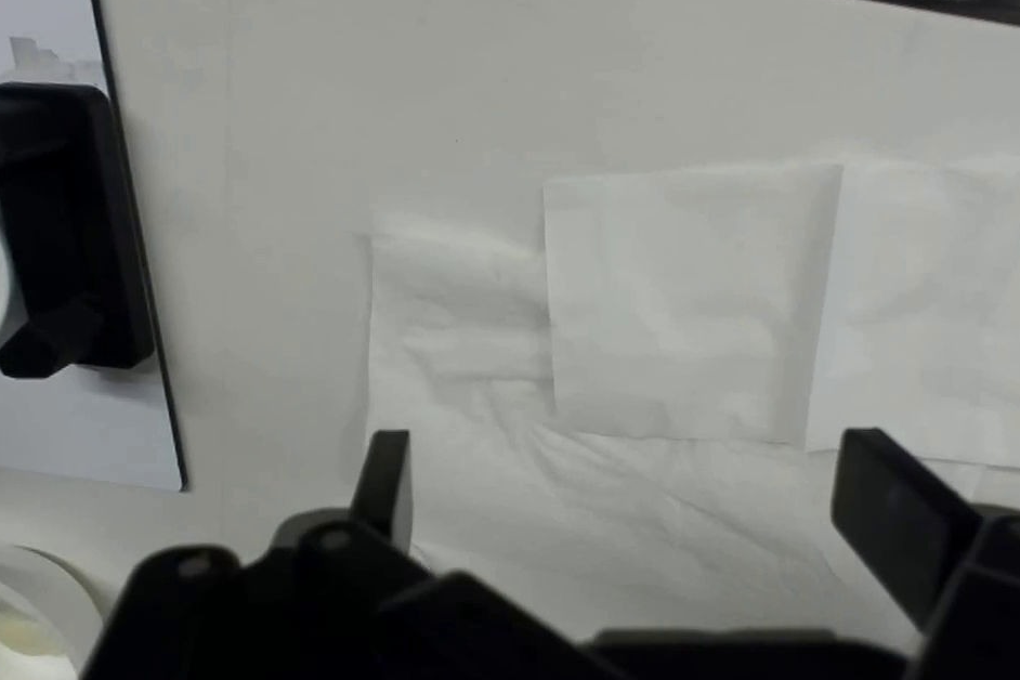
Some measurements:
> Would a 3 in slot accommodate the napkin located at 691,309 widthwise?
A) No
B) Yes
A) No
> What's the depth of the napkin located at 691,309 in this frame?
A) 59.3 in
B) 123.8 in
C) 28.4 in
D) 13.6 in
D) 13.6 in
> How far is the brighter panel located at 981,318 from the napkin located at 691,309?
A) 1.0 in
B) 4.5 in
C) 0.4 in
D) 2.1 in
B) 4.5 in
